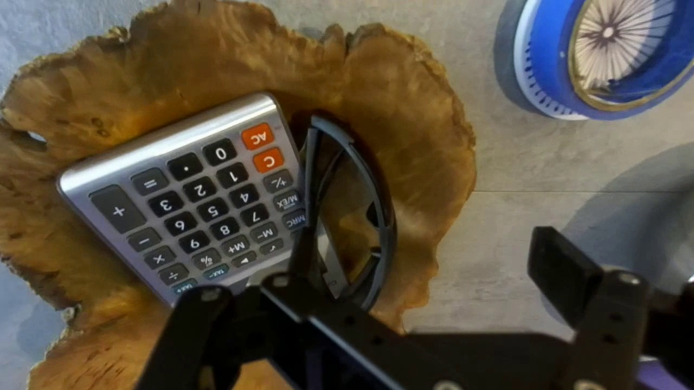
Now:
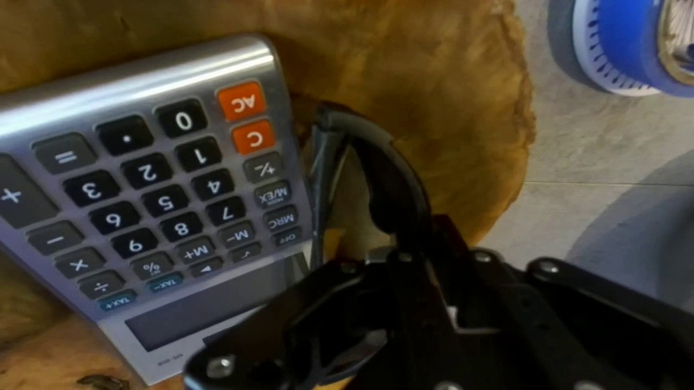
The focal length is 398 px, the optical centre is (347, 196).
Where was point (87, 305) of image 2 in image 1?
[164, 290]
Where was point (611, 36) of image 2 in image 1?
[542, 77]
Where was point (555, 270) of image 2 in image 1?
on the gripper
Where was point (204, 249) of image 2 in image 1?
[241, 245]
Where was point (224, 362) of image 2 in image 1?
on the gripper
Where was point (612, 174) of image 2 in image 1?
[575, 183]
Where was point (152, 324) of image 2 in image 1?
hidden
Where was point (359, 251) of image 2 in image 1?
[359, 246]
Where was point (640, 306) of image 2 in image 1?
on the gripper
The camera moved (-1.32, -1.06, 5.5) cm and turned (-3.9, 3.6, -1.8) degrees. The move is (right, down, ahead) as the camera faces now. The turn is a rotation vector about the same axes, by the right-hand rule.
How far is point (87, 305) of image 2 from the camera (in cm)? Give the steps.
Match in image 1: (164, 290)
Lens distortion: small
Without the rotation = (164, 290) rotated by (3.9, -3.6, 1.8) degrees = (133, 258)
Disparity in y = 258 - 305 = -47 px
Pixels from centre = 258 - 196 = 62 px
Depth = (focal length * move down - pixels from centre * move ahead) / disparity = (398 * (-1.06) - 62 * 5.5) / (-47) = (-421.88 - 341) / (-47) = -762.88 / (-47) = 16.2 cm
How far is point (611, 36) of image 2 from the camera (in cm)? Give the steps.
Match in image 1: (542, 77)
Lens distortion: small
Without the rotation = (542, 77) rotated by (3.9, -3.6, 1.8) degrees = (520, 57)
Disparity in x = 520 - 611 = -91 px
Pixels from centre = 520 - 347 = 173 px
Depth = (focal length * move right - pixels from centre * move ahead) / disparity = (398 * (-1.32) - 173 * 5.5) / (-91) = (-525.36 - 951.5) / (-91) = -1476.86 / (-91) = 16.2 cm
